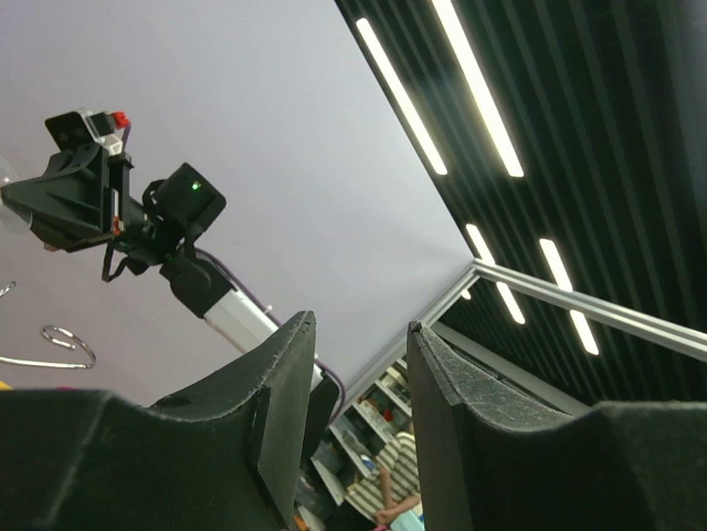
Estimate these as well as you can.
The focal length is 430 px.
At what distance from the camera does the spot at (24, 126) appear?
about 0.63 meters
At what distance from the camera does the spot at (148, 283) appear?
about 0.76 meters
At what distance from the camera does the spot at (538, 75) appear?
about 2.02 meters
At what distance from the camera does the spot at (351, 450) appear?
about 4.34 meters
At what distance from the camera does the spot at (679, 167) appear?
about 1.85 meters
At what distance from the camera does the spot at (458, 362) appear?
about 0.10 meters
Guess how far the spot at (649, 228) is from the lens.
about 2.16 meters
